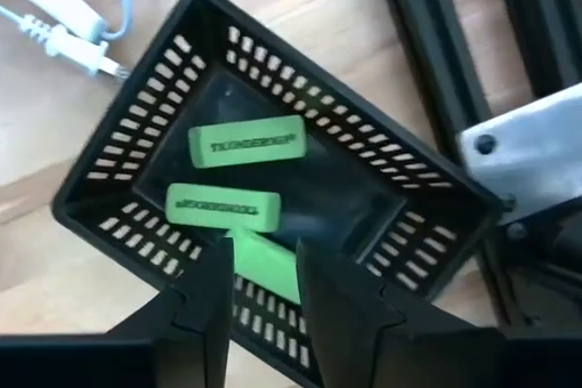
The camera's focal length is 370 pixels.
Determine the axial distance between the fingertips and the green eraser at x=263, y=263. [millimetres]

74 millimeters

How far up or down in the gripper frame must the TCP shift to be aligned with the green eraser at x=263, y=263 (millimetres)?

down: 46 millimeters

